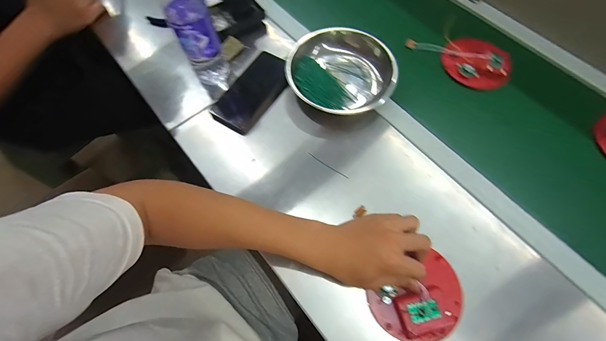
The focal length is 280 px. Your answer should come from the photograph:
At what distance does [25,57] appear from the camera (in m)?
0.54

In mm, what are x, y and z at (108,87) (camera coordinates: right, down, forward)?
(-495, -212, 704)

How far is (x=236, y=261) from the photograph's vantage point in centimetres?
49.5

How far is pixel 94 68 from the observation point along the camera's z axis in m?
0.65

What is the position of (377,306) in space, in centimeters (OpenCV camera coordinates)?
(9.6, 17.4, 35.6)

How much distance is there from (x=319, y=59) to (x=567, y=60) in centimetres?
53.0

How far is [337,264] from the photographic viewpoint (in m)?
0.33

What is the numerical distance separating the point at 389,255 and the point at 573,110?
1.893 ft

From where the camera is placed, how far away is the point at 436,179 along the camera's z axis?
0.43 m

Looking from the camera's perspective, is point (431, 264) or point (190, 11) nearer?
point (431, 264)

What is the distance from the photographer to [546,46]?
0.61 meters

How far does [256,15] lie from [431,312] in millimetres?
595

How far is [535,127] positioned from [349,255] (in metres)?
0.60

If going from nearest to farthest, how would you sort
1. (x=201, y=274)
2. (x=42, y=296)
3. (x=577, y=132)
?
(x=42, y=296) < (x=201, y=274) < (x=577, y=132)

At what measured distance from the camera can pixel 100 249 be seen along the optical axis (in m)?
0.23

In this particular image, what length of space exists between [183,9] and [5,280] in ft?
1.38

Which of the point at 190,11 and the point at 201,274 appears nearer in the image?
the point at 190,11

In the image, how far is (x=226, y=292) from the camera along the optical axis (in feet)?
1.55

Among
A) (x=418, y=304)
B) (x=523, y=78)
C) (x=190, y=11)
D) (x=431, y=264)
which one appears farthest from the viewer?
(x=523, y=78)

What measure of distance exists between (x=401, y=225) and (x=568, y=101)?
0.54 metres

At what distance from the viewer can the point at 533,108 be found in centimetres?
63.7

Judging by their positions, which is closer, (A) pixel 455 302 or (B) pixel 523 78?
(A) pixel 455 302

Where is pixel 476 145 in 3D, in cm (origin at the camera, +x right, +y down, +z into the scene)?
(46.9, -6.7, 75.3)
